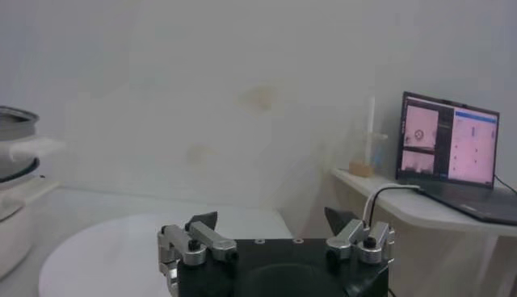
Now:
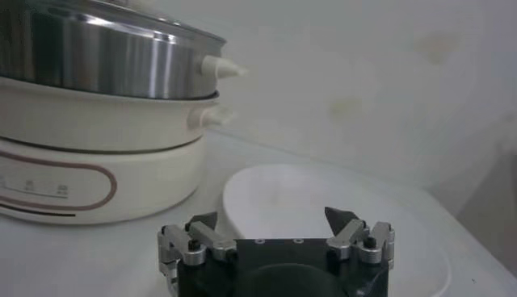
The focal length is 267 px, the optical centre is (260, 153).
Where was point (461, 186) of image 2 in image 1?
[302, 203]
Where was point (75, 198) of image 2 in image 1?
out of view
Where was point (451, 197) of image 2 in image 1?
[297, 213]
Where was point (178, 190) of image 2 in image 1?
out of view
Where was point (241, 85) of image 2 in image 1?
[94, 141]
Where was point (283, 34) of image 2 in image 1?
[129, 91]
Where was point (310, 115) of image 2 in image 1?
[168, 161]
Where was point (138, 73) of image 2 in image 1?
out of view
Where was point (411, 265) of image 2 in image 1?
hidden
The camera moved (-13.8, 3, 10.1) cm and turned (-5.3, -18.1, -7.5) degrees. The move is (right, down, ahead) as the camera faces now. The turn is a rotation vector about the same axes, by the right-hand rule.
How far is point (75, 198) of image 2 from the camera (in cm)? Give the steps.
Match in image 1: out of view, so can't triangulate
Depth: about 26.3 cm
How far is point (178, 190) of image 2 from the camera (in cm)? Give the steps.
Match in image 1: out of view, so can't triangulate
Depth: about 34.8 cm
